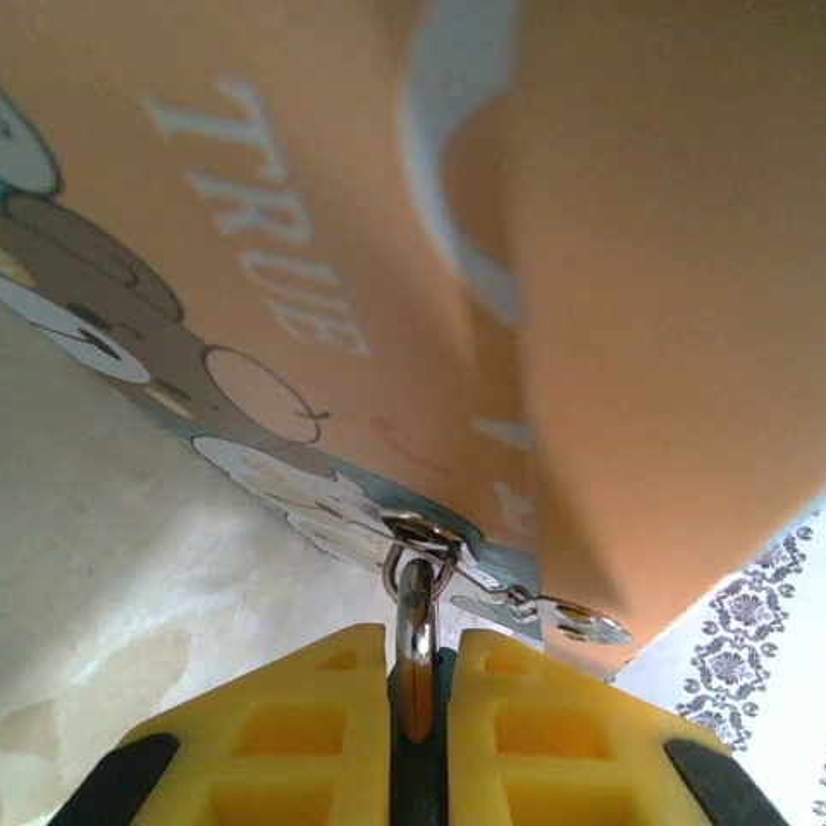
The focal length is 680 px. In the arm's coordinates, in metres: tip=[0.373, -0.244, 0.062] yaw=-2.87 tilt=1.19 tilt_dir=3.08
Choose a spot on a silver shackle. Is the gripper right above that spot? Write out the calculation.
Silver shackle: pixel (417, 627)
Spot straight below the gripper: (153, 555)
Error right in the picture ~ -0.003 m
Error up in the picture ~ 0.016 m (as if seen from straight overhead; perspective puts the point's pixel below the landing spot)
Picture right, in the arm's axes = (cos(yaw), sin(yaw)) = (cos(-2.87), sin(-2.87)) = (-0.963, -0.268)
Picture up, in the arm's axes = (-sin(yaw), cos(yaw)) = (0.268, -0.963)
Move = error right * picture right + error up * picture up = -0.003 * (-0.963, -0.268) + 0.016 * (0.268, -0.963) = (0.007, -0.015) m
Target = tip + move = (0.373, -0.244) + (0.007, -0.015) = (0.380, -0.259) m
Length of the move = sqrt(0.007**2 + (-0.015)**2) = 0.017 m
Lined up (within 0.02 m)? 0.017 < 0.02, so yes
